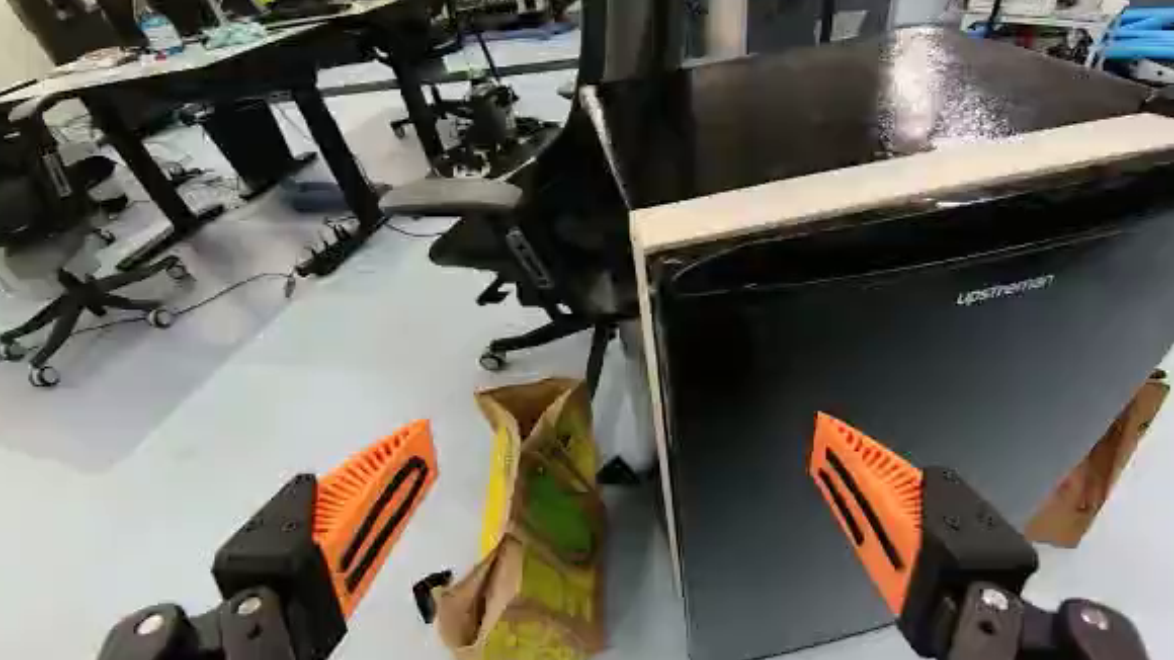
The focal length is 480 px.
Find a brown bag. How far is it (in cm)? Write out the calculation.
Pixel: (1077, 499)
Endpoints: (1047, 541), (1166, 382)
Size in the image = sqrt((1166 - 1047)^2 + (541 - 382)^2) = 199 px
Real size: about 33.0 cm
Depth = focal length * real size / size in the image = 480 * 33.0 / 199 = 79.6 cm
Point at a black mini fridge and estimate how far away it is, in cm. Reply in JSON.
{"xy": [978, 331], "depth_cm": 33.8}
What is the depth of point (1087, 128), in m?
0.335
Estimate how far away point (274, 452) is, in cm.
121.5
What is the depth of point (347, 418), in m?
1.275
